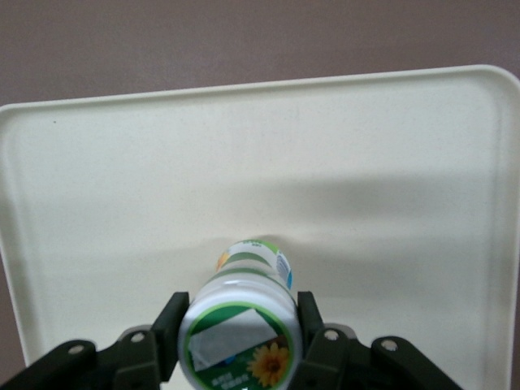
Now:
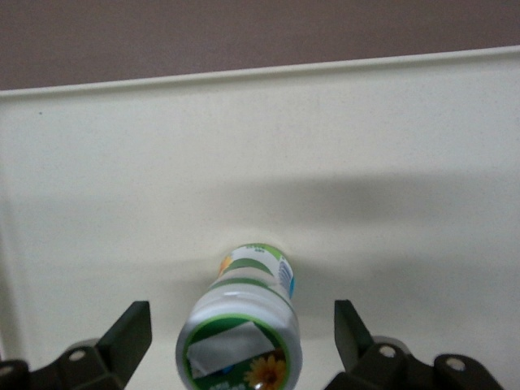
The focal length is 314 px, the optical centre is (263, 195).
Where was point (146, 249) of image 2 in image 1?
[148, 241]
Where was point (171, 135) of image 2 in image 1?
[170, 141]
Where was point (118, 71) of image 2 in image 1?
[123, 85]
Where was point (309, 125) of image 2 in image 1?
[290, 132]
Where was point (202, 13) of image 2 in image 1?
[197, 35]
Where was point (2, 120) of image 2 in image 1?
[20, 128]
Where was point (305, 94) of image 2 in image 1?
[287, 106]
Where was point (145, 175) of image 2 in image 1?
[148, 176]
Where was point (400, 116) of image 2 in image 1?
[369, 125]
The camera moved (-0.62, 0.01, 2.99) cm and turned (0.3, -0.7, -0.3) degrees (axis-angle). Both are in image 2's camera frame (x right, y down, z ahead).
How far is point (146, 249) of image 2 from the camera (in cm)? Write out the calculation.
Match in image 1: (148, 241)
Lens distortion: small
Without the rotation = (148, 241) rotated by (-0.3, 0.7, 0.3) degrees = (152, 242)
Shift in y = 242 - 249 = -7 px, too small to triangulate
Depth by eye ≈ 21.7 cm
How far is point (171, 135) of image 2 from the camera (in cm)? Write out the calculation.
Match in image 1: (170, 141)
Lens distortion: small
Without the rotation = (170, 141) rotated by (-0.3, 0.7, 0.3) degrees = (175, 142)
Shift in y = 142 - 135 = 7 px, too small to triangulate
Depth by eye ≈ 20.3 cm
